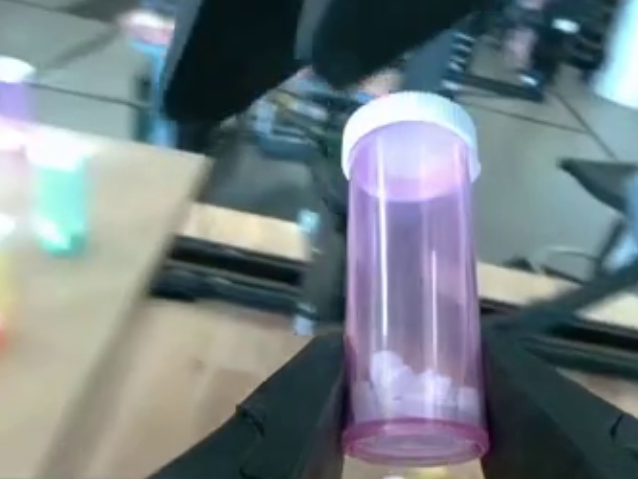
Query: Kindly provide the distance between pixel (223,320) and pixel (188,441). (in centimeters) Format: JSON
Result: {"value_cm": 14.4}
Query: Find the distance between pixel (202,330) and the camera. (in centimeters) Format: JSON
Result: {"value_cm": 55.7}
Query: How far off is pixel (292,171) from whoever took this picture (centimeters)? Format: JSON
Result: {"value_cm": 266.3}
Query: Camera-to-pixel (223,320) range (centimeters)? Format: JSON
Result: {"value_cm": 57.3}
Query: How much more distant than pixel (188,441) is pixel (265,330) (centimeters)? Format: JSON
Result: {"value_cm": 12.4}
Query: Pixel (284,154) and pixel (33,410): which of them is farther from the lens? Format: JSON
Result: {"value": "pixel (284,154)"}
